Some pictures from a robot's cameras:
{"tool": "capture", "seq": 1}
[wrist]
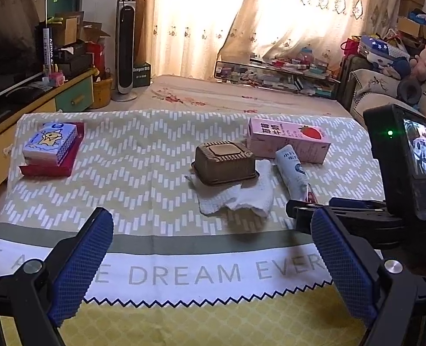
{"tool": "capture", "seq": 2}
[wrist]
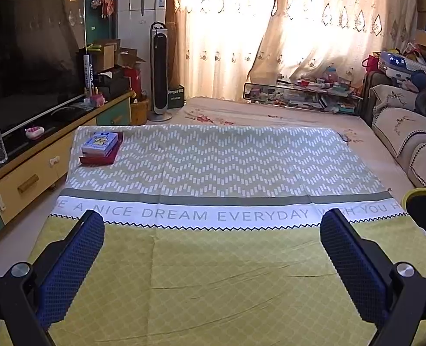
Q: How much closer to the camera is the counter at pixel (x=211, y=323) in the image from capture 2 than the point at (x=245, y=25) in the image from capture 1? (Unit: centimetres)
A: 219.7 centimetres
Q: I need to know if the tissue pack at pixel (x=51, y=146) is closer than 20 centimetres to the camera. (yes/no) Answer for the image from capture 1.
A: no
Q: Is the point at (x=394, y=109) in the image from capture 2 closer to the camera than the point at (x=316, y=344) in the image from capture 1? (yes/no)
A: no
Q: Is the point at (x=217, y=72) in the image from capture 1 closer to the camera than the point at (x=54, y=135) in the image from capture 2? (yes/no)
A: no
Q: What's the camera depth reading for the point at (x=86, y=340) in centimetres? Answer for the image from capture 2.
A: 20.7 centimetres
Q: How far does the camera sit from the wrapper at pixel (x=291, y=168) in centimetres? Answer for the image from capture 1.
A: 31.2 centimetres
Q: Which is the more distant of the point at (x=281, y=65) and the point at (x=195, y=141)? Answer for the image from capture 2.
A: the point at (x=281, y=65)
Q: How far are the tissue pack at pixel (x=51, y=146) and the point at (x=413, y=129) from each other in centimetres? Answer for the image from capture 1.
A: 37.1 centimetres
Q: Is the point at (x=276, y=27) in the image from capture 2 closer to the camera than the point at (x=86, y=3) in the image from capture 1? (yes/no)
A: no
